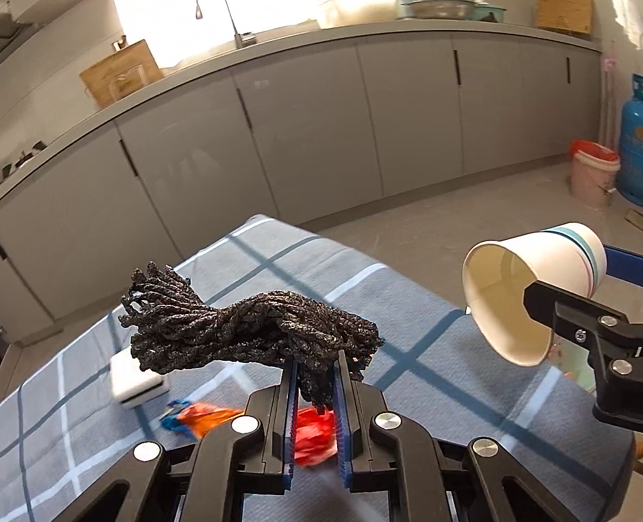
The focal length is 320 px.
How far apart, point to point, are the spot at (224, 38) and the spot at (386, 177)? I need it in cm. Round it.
98
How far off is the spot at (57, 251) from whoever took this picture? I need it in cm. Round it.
100
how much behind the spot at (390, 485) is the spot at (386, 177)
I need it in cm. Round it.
118
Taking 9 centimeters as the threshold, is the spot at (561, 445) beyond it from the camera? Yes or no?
Yes.
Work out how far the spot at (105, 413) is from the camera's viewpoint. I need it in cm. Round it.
24
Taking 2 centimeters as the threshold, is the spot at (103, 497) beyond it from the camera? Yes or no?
Yes.
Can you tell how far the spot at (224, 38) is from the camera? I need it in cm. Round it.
116
